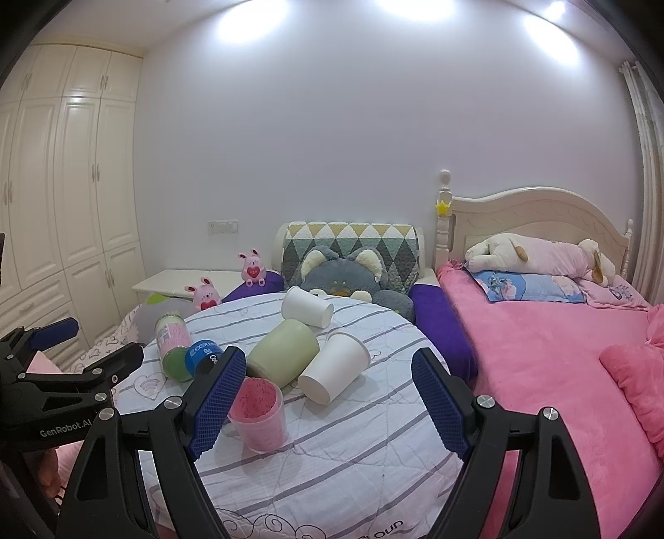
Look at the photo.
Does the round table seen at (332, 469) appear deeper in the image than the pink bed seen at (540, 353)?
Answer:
no
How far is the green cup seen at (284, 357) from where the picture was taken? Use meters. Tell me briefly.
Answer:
The depth is 0.331 meters.
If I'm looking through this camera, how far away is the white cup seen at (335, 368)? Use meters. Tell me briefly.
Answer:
Somewhere near 0.309 meters.
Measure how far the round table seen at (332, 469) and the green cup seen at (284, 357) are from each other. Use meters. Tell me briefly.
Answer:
Approximately 0.162 meters.
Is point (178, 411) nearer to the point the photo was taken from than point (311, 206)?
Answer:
yes
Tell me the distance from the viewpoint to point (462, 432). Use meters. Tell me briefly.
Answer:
Depth: 0.069 meters.
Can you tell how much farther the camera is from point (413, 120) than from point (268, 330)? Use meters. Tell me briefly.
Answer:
Roughly 0.561 meters.
